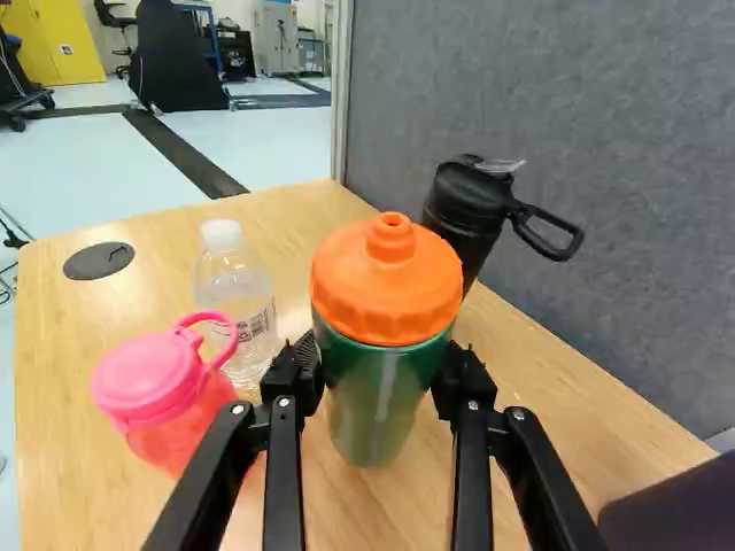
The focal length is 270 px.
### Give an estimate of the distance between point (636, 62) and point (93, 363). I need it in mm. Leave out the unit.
682

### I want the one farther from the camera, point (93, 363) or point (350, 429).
point (93, 363)

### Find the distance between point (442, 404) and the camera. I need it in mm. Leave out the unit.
139

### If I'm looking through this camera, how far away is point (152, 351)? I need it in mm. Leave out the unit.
153

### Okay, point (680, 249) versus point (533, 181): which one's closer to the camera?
point (680, 249)

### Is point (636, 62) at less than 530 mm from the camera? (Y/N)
Y

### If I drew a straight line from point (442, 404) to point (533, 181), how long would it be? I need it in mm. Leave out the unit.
384

